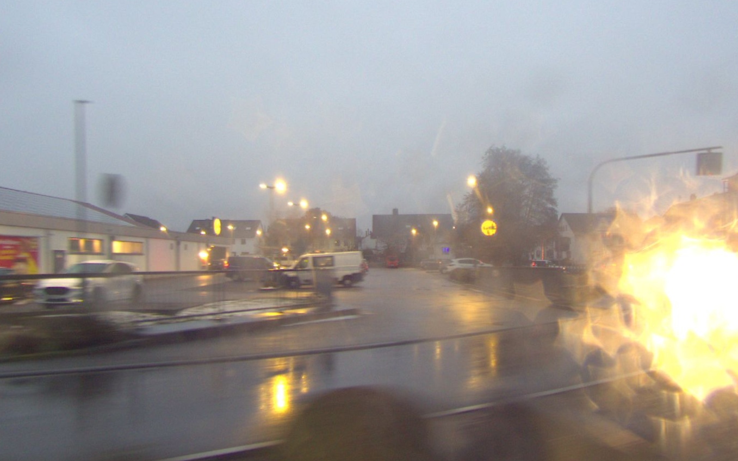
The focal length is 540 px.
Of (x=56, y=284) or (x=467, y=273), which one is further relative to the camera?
(x=467, y=273)

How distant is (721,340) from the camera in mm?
6802

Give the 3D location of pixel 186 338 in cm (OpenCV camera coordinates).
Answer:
(-328, 187, 944)

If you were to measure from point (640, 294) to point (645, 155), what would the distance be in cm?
557

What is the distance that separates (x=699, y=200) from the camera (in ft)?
199

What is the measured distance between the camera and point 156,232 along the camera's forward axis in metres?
44.9

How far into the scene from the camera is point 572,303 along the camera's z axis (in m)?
16.8

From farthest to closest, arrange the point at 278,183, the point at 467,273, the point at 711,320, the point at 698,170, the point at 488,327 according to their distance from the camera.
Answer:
the point at 467,273, the point at 278,183, the point at 698,170, the point at 488,327, the point at 711,320

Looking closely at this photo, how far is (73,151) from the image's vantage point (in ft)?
52.7

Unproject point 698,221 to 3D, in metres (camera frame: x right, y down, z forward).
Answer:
(42.05, -1.04, 69.57)

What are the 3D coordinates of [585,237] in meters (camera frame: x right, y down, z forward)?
(9.51, 0.33, 23.80)

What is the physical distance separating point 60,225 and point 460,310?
26.6 meters

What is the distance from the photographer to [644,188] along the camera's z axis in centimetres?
2269

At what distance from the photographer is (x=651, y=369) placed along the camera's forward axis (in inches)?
254

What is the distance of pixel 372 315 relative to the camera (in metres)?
13.5

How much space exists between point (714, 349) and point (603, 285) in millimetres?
19015

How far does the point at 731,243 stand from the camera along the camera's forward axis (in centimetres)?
5293

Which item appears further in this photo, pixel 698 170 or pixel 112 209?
pixel 698 170

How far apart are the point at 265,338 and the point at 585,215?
18.3m

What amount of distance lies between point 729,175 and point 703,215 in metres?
4.95

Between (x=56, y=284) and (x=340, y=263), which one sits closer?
(x=56, y=284)

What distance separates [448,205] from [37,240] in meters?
27.9

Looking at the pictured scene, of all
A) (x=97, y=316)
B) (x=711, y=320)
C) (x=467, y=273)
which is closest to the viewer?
(x=711, y=320)
